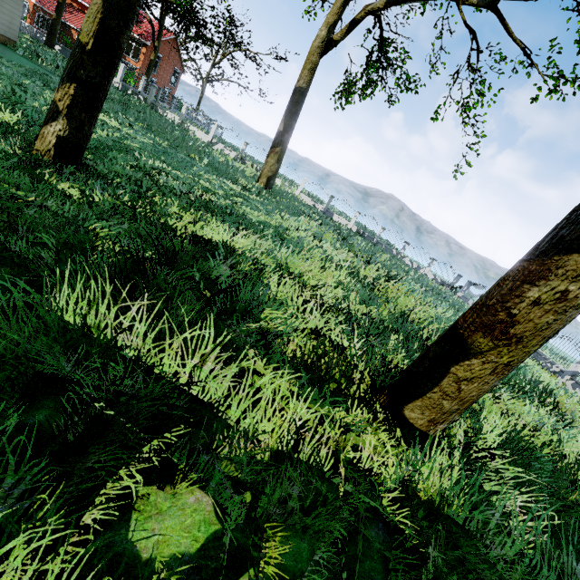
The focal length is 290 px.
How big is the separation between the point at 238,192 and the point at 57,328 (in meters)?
13.2

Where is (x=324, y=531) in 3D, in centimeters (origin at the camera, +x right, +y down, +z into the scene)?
(28, 195, 234)

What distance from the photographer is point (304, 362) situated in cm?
386

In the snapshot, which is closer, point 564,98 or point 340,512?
point 340,512

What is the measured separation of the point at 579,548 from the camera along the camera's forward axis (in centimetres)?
372

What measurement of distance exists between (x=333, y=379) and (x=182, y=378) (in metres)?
2.36

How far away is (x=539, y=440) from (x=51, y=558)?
8.58 m

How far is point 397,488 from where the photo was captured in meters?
3.29

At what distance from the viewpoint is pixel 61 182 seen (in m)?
5.15

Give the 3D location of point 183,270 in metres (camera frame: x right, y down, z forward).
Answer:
(-1.76, -0.32, 4.80)

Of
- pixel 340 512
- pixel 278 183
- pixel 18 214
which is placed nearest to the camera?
pixel 340 512

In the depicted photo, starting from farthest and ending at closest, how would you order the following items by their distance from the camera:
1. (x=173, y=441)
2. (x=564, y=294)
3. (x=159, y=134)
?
(x=159, y=134) → (x=564, y=294) → (x=173, y=441)

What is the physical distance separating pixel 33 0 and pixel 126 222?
4784cm

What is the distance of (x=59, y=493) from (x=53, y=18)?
38457 millimetres

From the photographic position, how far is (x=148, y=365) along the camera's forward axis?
2.94m

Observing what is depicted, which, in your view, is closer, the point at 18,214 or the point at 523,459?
the point at 18,214

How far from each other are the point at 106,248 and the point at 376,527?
4873mm

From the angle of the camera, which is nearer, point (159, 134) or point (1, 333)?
point (1, 333)

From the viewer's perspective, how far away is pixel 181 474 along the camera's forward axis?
2.24 m

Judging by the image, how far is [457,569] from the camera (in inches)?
112

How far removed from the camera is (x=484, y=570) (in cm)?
283

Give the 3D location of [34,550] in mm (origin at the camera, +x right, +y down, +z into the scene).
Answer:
(-1381, 1410, 1569)

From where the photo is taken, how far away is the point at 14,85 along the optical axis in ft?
29.8
